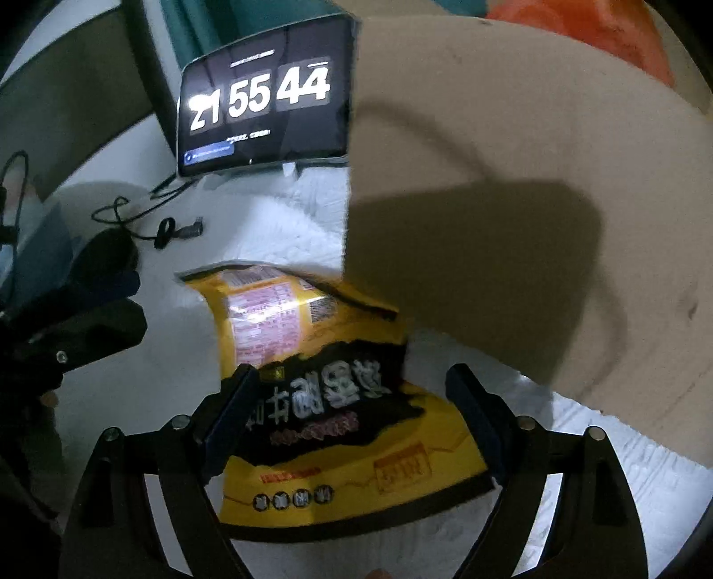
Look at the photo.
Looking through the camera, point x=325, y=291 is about 13cm away.
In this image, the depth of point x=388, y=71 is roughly 6cm.
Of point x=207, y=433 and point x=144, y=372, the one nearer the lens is point x=207, y=433.
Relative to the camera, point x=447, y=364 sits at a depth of 12cm.
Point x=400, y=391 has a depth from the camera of 10cm.
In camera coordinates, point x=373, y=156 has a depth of 8cm.
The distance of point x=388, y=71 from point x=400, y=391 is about 11cm.
